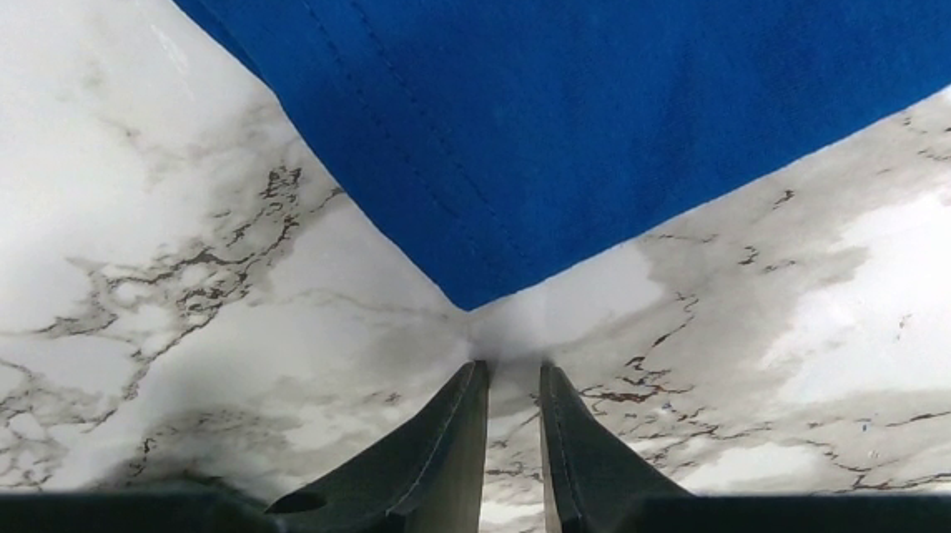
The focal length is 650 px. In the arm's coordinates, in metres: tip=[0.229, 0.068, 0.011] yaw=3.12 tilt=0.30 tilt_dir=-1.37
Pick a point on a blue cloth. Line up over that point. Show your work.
Blue cloth: pixel (526, 75)
Going straight down, the gripper lands at: (509, 374)
Offset right in the picture ≈ 0.005 m
Offset up in the picture ≈ 0.070 m
Picture right, in the arm's axes = (cos(yaw), sin(yaw)) = (cos(3.12), sin(3.12)) = (-1.000, 0.022)
Picture up, in the arm's axes = (-sin(yaw), cos(yaw)) = (-0.022, -1.000)
Move = offset right × picture right + offset up × picture up = 0.005 × (-1.000, 0.022) + 0.070 × (-0.022, -1.000) = (-0.007, -0.070) m
Goal = tip + move = (0.229, 0.068) + (-0.007, -0.070) = (0.222, -0.002) m
Distance to move = √((-0.007)² + (-0.070)²) = 0.070 m
Lined up already (within 0.02 m)? 0.070 ≥ 0.02, so no
